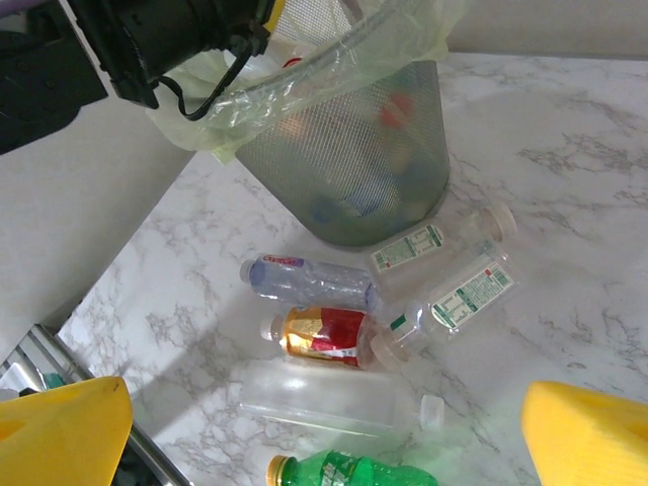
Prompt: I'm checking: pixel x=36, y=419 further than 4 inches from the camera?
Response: No.

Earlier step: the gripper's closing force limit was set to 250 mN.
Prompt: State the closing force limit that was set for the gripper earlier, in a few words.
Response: 250 mN

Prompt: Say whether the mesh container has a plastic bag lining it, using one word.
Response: Yes

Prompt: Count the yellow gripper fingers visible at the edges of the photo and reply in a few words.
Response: Two yellow fingers

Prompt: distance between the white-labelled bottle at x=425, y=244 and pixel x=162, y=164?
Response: My estimate is 23.6 inches.

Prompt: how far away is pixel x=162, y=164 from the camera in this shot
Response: Pixel x=162, y=164 sits about 31.5 inches away.

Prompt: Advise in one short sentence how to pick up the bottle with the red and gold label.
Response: Grip it gently around the middle so the thin plastic isn't crushed.

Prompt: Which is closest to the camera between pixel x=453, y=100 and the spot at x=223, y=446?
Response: It's the spot at x=223, y=446.

